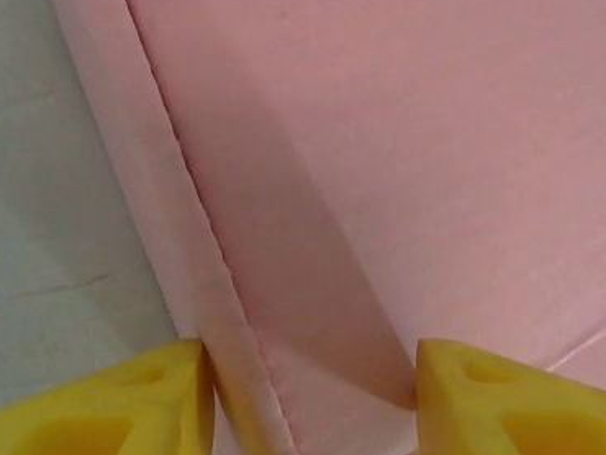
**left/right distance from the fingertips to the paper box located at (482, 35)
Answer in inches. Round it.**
Roughly 1 in to the right for the paper box located at (482, 35).

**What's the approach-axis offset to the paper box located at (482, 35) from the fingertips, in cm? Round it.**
3 cm in the pointing direction.

